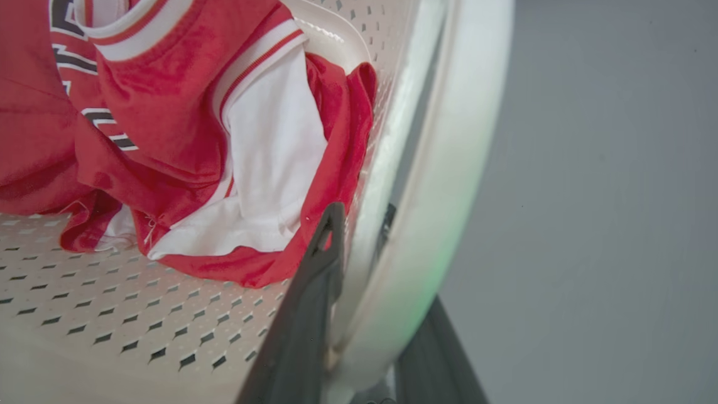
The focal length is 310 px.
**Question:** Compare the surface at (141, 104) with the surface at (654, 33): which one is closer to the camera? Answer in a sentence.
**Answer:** When the surface at (141, 104) and the surface at (654, 33) are compared by distance to the camera, the closer is the surface at (141, 104).

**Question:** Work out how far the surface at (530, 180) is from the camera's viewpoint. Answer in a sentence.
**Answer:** From the viewpoint of this photo, the surface at (530, 180) is 460 mm away.

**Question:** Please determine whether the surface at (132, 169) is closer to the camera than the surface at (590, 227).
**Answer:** yes

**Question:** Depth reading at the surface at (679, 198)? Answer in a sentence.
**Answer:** The surface at (679, 198) sits 461 mm from the camera.

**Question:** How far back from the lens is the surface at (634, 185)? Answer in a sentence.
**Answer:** The scene depth at the surface at (634, 185) is 461 mm.

